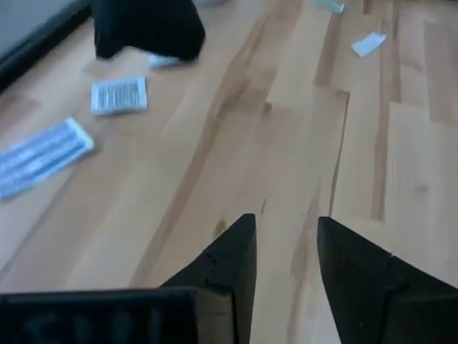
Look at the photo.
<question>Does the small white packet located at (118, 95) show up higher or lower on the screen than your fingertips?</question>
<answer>higher</answer>
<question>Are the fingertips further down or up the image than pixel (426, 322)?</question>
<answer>up</answer>
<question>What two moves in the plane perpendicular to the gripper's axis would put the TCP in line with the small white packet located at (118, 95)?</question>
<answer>16.5 centimeters to the left, then 2.3 centimeters up</answer>
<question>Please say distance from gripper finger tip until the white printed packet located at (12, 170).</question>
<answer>28.1 centimeters</answer>
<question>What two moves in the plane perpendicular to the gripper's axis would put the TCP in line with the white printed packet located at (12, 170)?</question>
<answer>23.0 centimeters to the left, then 3.3 centimeters down</answer>
